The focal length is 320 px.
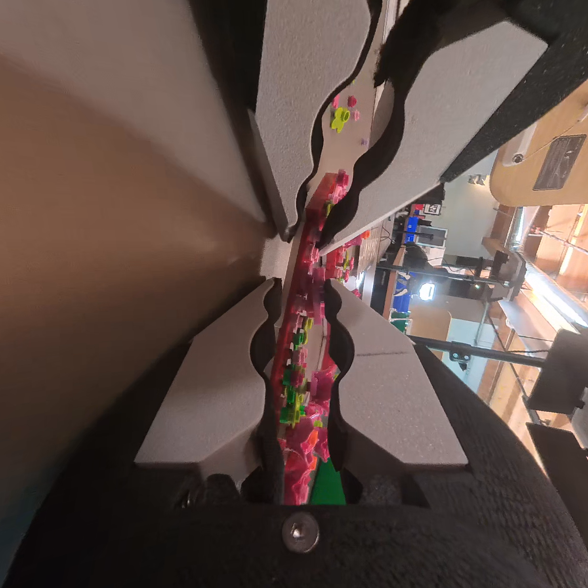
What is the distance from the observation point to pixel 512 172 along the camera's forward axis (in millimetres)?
437

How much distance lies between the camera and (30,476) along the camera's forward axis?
0.062 metres

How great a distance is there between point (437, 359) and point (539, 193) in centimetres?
50.6

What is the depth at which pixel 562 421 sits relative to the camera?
4228 mm

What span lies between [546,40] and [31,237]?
0.115 m

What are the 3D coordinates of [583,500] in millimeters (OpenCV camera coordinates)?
(421, 303, 434)

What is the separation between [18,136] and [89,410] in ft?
0.181

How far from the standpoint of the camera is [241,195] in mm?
120

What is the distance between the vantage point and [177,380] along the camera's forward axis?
83 mm

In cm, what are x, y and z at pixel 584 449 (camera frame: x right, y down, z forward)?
(49.4, 26.8, 51.3)

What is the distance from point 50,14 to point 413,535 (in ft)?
0.334

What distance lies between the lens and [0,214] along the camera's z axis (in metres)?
0.053

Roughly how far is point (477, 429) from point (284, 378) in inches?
3.18

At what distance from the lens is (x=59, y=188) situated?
2.40 inches

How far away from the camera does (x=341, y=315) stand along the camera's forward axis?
10.7 cm

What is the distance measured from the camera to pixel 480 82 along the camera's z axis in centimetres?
8.2

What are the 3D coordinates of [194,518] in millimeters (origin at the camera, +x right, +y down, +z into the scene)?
(-16, 37, 50)

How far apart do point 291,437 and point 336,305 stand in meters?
0.064
